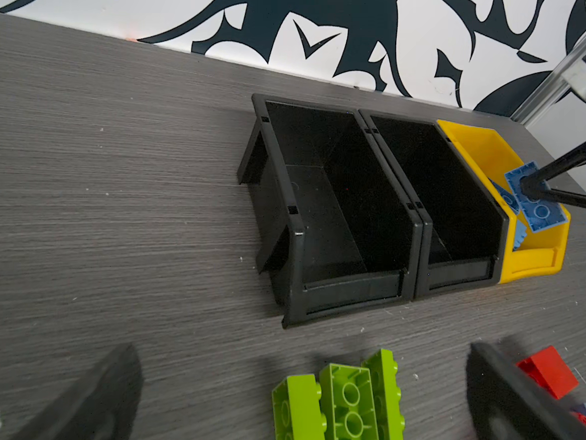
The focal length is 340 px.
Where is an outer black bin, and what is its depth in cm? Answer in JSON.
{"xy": [339, 220], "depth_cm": 35.8}
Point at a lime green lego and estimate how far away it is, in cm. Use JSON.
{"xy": [345, 403], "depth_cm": 21.8}
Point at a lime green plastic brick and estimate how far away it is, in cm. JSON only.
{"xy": [299, 419], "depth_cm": 19.6}
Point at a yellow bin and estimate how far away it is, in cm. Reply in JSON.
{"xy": [483, 147], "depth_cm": 46.8}
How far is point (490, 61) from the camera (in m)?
0.73
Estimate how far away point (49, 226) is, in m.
0.24
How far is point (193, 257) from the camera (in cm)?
27.1
